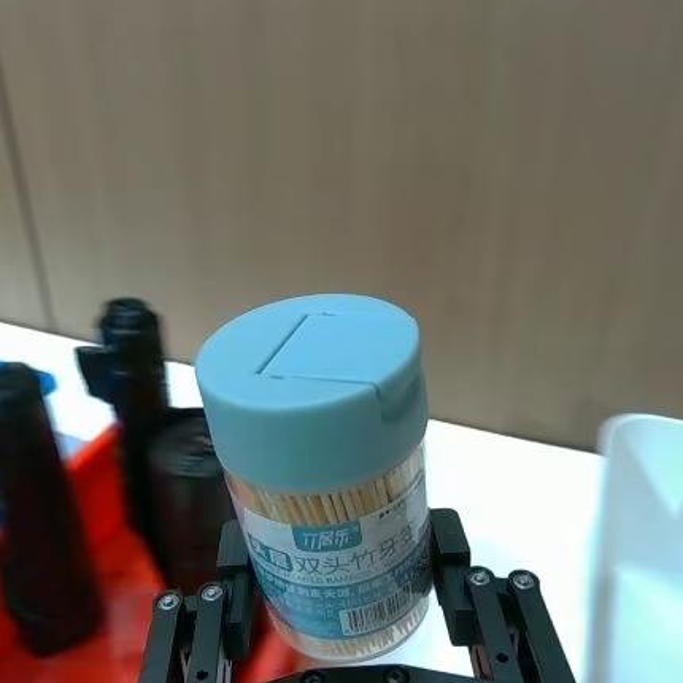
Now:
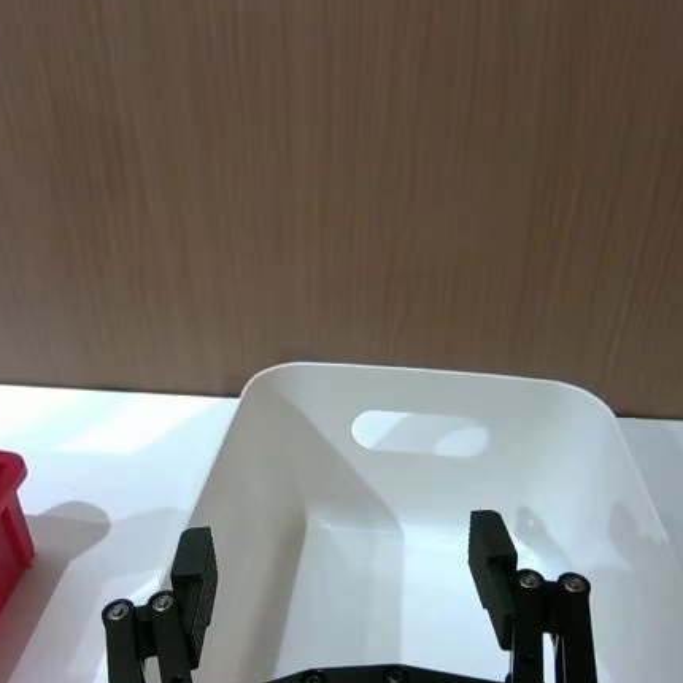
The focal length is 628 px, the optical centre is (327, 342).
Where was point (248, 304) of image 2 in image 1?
[552, 350]
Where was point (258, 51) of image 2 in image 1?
[629, 113]
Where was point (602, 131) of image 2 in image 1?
out of view
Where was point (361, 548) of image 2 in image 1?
[676, 617]
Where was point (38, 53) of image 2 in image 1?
[413, 102]
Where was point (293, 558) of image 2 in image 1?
[602, 610]
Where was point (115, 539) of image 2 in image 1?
hidden
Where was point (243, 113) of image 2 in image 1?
[598, 169]
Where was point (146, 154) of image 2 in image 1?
[489, 199]
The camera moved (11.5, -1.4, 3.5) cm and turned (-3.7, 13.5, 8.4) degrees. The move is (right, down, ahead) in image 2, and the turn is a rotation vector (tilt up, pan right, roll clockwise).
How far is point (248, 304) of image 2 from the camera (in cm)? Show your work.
Same point in image 1: (552, 350)
Lens distortion: small
Corrected for the turn = (552, 350) rotated by (3.7, -13.5, -8.4) degrees = (392, 289)
Disparity in x = 392 - 248 = 144 px
Pixels from centre = 392 - 327 = 65 px
Depth = (focal length · move right - pixels from centre · move ahead) / disparity = (628 · 11.5 - 65 · 3.5) / 144 = (7222 - 227.5) / 144 = 6994.5 / 144 = 48.6 cm
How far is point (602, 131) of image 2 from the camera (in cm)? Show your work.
Same point in image 1: out of view, so can't triangulate
Depth ≈ 38.7 cm
